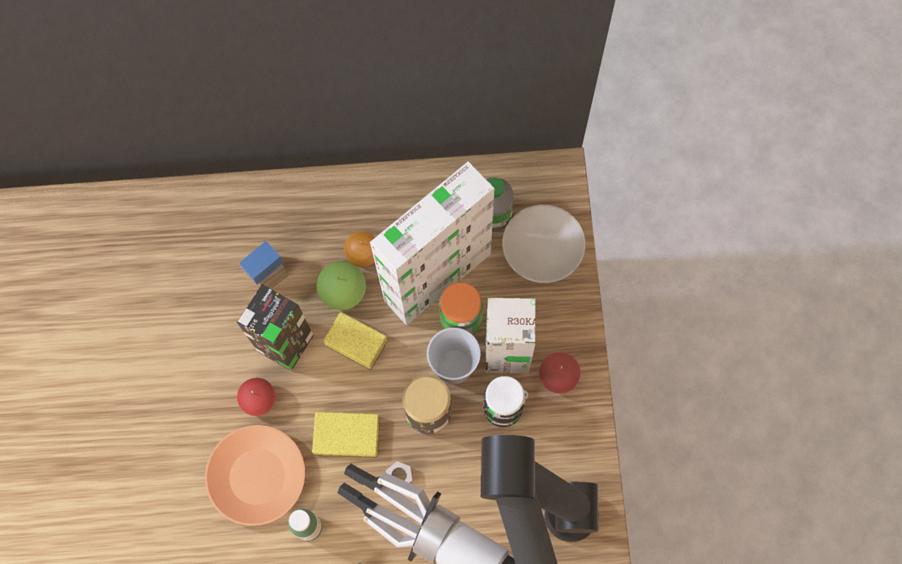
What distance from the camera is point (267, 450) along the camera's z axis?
1.87 m

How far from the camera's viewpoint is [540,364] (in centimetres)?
186.9

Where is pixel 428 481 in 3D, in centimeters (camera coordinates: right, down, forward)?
(-3.6, 31.8, 185.1)

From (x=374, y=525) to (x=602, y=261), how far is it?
1464 mm

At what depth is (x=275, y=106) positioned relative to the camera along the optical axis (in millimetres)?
1881

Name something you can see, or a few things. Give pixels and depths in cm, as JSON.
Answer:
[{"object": "box", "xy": [510, 335], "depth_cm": 171.6}]

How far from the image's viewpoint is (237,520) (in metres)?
1.81

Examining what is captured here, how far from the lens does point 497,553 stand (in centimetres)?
140.8

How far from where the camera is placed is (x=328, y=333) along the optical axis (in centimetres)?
189.1

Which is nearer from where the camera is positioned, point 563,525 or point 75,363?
point 563,525

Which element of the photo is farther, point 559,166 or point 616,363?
point 616,363

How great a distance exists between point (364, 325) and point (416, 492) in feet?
1.67

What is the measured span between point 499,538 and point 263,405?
42.6 cm

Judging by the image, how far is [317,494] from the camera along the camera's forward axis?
1.85 meters

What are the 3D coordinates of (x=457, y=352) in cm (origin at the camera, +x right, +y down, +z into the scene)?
(1.1, 11.5, 191.0)

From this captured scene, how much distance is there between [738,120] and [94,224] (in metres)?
1.66

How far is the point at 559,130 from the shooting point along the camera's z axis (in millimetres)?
2047

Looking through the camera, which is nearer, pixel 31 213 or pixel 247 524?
pixel 247 524
